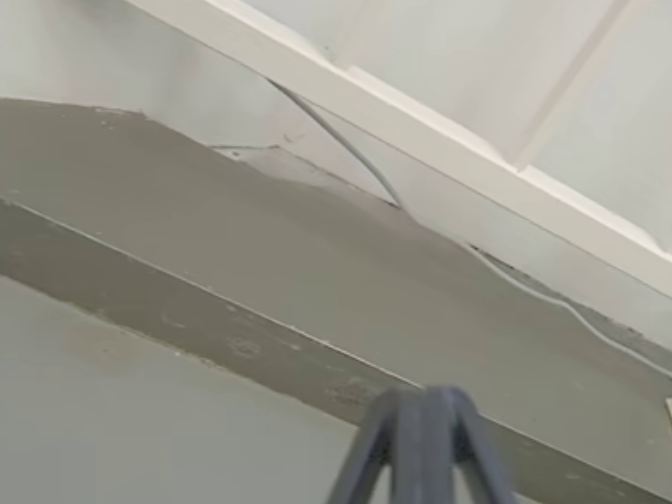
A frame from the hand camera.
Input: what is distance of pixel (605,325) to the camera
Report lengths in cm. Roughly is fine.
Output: 99 centimetres
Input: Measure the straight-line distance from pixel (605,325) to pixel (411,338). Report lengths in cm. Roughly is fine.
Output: 34 centimetres
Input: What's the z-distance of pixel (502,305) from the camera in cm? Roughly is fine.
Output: 92 centimetres
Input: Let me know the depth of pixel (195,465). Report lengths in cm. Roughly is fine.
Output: 64 centimetres
